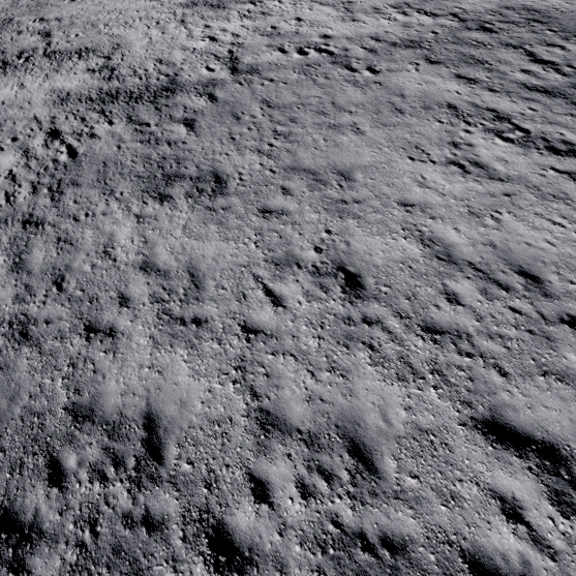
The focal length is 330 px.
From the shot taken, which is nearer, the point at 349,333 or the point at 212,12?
the point at 349,333

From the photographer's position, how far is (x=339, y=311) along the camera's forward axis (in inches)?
311

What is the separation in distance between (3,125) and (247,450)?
1880 centimetres

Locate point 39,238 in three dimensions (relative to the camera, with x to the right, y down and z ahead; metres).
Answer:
(-8.07, -1.60, 10.55)

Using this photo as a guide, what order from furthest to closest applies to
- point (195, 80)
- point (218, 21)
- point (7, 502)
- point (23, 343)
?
point (218, 21) → point (195, 80) → point (23, 343) → point (7, 502)

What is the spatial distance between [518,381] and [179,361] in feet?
23.2

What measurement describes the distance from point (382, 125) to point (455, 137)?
2.48 m

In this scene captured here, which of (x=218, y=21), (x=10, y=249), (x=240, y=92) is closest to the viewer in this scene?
(x=10, y=249)

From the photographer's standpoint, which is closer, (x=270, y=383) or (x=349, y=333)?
(x=270, y=383)

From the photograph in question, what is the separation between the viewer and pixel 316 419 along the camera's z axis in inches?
256

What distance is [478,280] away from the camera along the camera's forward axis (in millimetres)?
8034

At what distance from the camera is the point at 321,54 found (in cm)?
1598

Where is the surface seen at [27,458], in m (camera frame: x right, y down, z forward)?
(-5.36, 3.51, 6.56)

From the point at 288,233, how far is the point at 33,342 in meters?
7.27

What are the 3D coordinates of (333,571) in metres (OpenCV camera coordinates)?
(0.71, 4.44, 5.10)

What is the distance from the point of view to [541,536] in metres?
5.15

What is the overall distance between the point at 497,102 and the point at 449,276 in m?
8.28

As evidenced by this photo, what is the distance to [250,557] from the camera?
5294mm

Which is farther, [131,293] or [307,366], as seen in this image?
[131,293]

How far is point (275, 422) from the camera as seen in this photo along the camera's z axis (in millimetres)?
6536

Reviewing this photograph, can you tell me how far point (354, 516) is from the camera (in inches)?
217

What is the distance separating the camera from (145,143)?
1317 cm

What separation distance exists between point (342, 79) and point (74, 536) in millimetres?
17046
